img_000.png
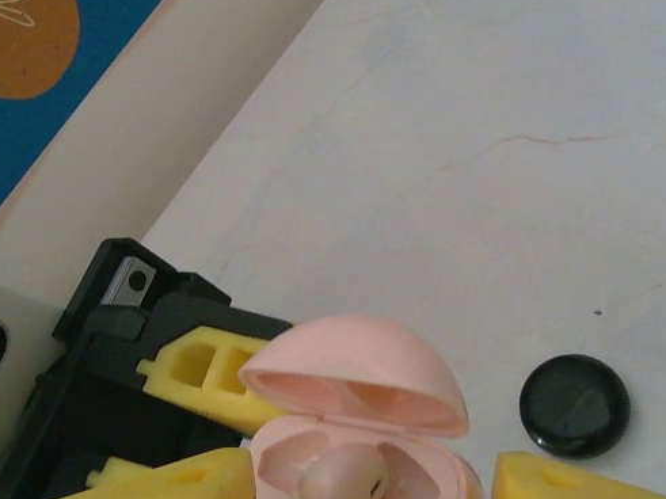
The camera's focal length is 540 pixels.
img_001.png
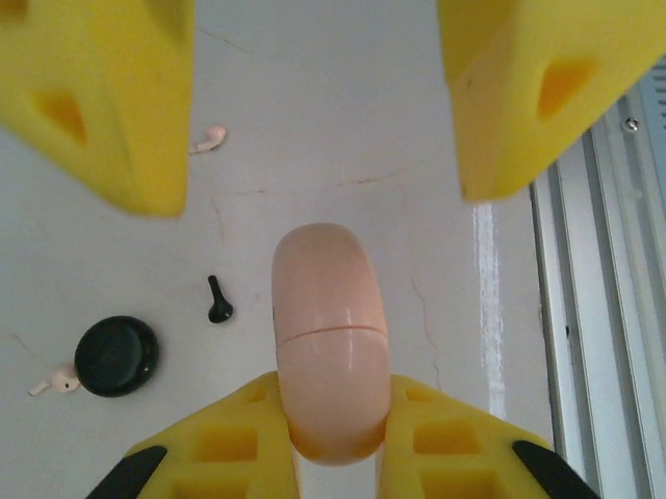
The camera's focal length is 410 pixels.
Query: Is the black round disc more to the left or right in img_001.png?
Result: left
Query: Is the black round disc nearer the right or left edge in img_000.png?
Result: right
